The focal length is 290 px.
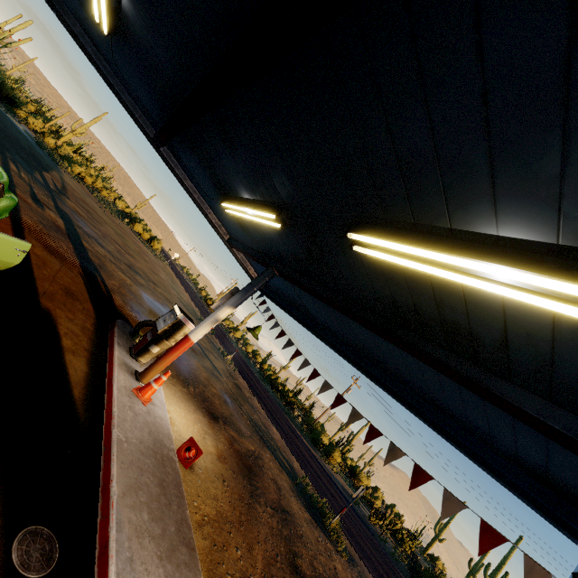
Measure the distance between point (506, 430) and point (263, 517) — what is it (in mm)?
5792

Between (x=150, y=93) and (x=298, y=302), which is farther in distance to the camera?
(x=298, y=302)

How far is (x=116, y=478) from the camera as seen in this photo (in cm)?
371

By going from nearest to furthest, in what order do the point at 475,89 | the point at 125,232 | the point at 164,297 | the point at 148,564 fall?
the point at 475,89
the point at 148,564
the point at 164,297
the point at 125,232

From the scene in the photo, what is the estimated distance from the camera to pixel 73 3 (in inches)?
235

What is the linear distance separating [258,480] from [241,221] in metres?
7.25

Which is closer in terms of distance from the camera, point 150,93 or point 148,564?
point 148,564

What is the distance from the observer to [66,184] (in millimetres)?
20781

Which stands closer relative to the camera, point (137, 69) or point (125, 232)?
point (137, 69)

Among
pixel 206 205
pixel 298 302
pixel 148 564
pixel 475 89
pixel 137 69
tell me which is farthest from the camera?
pixel 206 205

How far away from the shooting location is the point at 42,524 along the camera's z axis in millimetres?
2791

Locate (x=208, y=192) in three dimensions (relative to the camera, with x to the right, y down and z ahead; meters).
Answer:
(-2.27, -2.70, 8.12)

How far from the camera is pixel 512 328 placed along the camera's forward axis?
239 cm

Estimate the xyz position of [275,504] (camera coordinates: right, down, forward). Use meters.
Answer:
(-0.38, 5.91, 7.93)

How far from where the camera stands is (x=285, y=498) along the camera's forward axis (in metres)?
8.89

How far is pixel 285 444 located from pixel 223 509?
1070cm

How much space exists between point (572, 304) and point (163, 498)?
5.20 m

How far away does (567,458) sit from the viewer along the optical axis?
9.95ft

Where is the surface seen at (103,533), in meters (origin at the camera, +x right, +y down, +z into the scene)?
(-2.02, 2.66, 3.15)

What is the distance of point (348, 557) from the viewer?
912cm

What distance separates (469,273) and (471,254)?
0.67ft

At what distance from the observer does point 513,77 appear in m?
1.32

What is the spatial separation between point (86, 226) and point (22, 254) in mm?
12324
